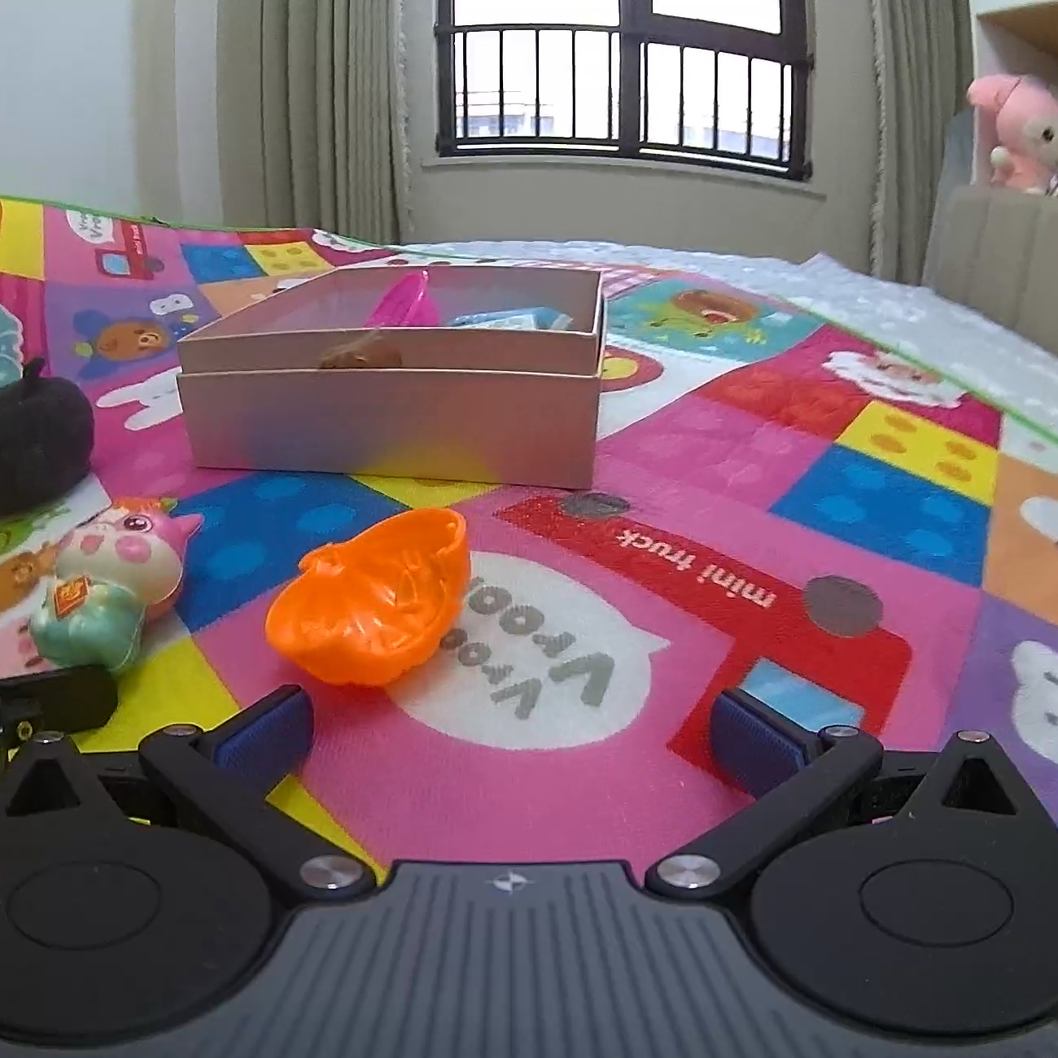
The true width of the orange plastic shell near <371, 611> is 2 inches.
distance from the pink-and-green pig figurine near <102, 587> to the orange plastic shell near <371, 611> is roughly 3 inches
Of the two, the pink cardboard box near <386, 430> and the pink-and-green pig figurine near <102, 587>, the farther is the pink cardboard box.
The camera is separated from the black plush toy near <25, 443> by 9 inches.
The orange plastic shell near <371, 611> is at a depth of 6 inches.
